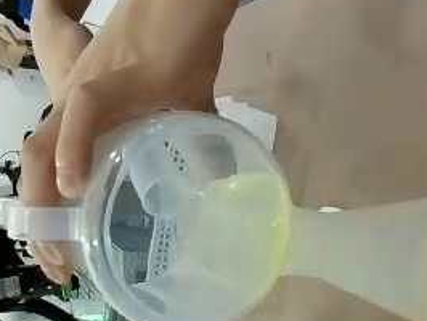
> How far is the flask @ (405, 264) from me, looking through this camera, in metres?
approximately 0.383 m
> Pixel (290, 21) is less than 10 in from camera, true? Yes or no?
no
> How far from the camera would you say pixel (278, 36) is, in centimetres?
approximately 79.1 cm
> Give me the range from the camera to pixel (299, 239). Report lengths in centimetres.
approximately 36.3 cm
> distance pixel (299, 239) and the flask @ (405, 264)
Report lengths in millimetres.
approximately 83 mm
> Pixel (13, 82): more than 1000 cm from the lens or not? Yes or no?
no
